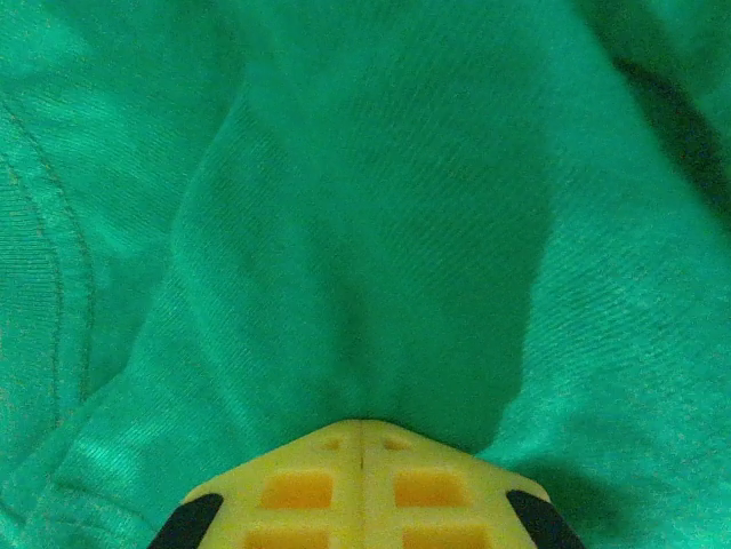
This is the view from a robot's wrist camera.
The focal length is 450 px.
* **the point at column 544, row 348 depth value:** 7.0 cm
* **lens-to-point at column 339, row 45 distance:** 6.7 cm
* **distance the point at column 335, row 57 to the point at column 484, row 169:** 2.8 cm
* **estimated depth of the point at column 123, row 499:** 9.7 cm
